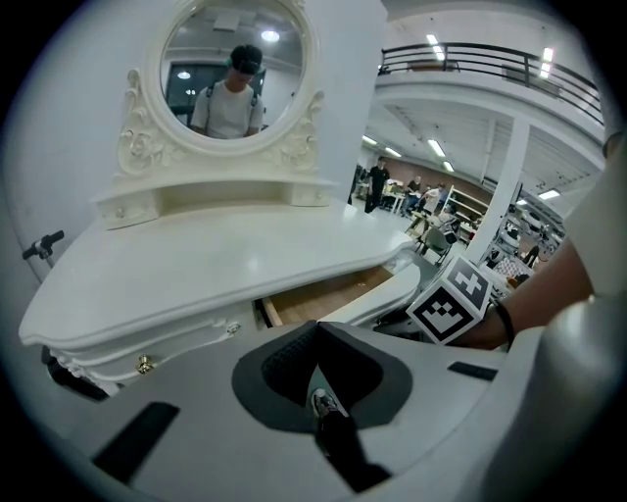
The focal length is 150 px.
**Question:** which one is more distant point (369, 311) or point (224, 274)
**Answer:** point (369, 311)

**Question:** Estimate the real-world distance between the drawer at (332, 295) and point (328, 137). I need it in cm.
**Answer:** 62.1 centimeters

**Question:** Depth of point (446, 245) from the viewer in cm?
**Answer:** 195.7 centimeters

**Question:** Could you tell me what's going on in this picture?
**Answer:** A white vanity table with carved trim stands in a large, bright indoor space, and one of its drawers is pulled open. A person in a light T-shirt shows up in its round mirror, and an arm reaches in at the right beside a cube with black-and-white markers. Other people and tables can be seen in the background, below a railed upper level.

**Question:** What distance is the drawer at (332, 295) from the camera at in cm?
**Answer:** 36.8 centimeters

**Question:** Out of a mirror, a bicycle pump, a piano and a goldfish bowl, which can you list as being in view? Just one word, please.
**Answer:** Mirror

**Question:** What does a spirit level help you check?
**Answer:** Whether a surface is level

